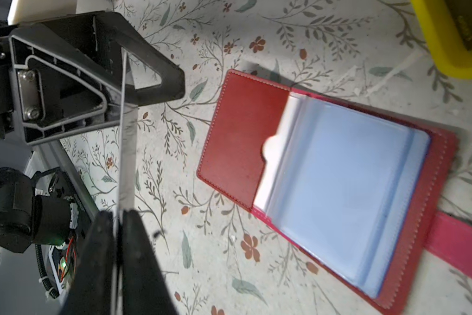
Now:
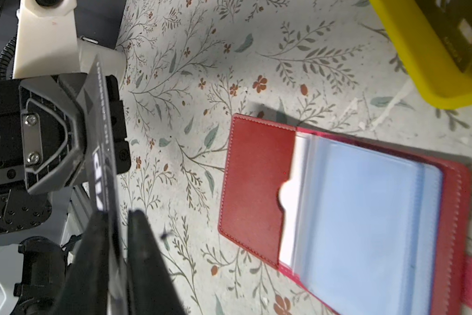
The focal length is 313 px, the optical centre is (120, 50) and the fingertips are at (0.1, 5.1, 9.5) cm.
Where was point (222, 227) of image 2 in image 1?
[201, 172]
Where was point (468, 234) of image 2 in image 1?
[441, 193]
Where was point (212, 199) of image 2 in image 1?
[191, 147]
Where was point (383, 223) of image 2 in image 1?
[364, 178]
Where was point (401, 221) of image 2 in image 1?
[382, 177]
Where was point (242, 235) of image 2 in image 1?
[219, 181]
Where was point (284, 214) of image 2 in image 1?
[265, 165]
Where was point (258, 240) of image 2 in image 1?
[236, 186]
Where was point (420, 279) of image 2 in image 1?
[390, 226]
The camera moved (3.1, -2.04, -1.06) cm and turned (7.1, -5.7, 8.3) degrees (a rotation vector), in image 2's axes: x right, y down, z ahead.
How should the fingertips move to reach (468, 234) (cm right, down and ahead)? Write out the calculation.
In image 1: (441, 193)
Lens distortion: small
Corrected for the turn = (441, 193) rotated by (-7.1, 5.7, -8.3) degrees = (562, 204)
Shift in x = 562 - 468 = 94 px
Pixels from centre = 562 - 120 = 442 px
Depth = (focal length × move right - pixels from centre × move ahead) / shift = (313 × 3.1 - 442 × (-1.06)) / 94 = (970.3 - (-468.52)) / 94 = 1438.82 / 94 = 15.3 cm
Right of the camera ≈ 17.1 cm
Down from the camera ≈ 8.5 cm
Offset = (right, down, depth) - fingertips = (17.1, 8.5, 15.3) - (0.1, 5.1, 9.5) = (17.0, 3.4, 5.8) cm
Between the fingers? no
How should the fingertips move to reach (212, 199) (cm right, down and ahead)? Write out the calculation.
In image 1: (191, 147)
Lens distortion: small
Corrected for the turn = (191, 147) rotated by (-7.1, 5.7, -8.3) degrees = (246, 180)
Shift in x = 246 - 212 = 34 px
Pixels from centre = 246 - 120 = 126 px
Depth = (focal length × move right - pixels from centre × move ahead) / shift = (313 × 3.1 - 126 × (-1.06)) / 34 = (970.3 - (-133.56)) / 34 = 1103.86 / 34 = 32.5 cm
Right of the camera ≈ 9.5 cm
Down from the camera ≈ 14.5 cm
Offset = (right, down, depth) - fingertips = (9.5, 14.5, 32.5) - (0.1, 5.1, 9.5) = (9.4, 9.4, 23.0) cm
Between the fingers? no
